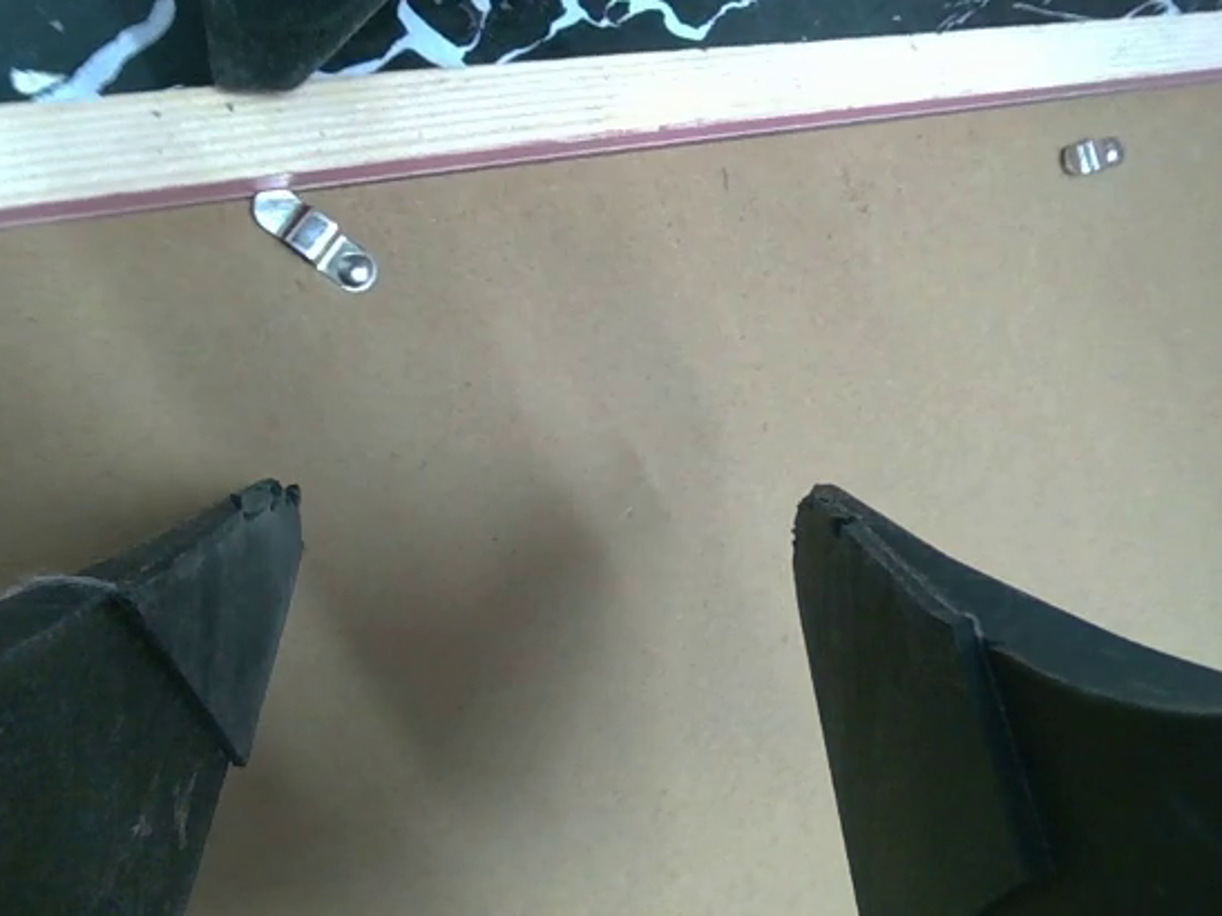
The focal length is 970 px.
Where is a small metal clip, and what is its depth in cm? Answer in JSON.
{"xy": [289, 217], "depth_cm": 16.2}
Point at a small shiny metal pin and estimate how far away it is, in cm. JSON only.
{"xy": [1091, 155], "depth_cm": 24.0}
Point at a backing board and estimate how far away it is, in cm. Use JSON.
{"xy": [669, 334], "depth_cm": 18.9}
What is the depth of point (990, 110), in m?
0.228
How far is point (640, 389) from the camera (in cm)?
18.6
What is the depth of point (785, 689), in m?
0.192
